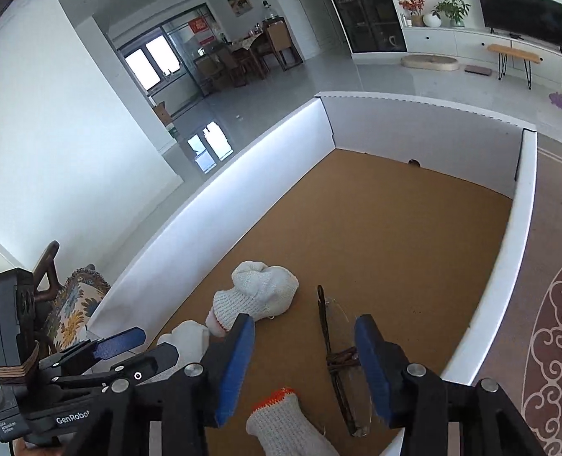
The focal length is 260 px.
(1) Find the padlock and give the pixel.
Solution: padlock not found
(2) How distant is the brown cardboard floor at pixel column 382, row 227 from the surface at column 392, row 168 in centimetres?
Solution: 10.4
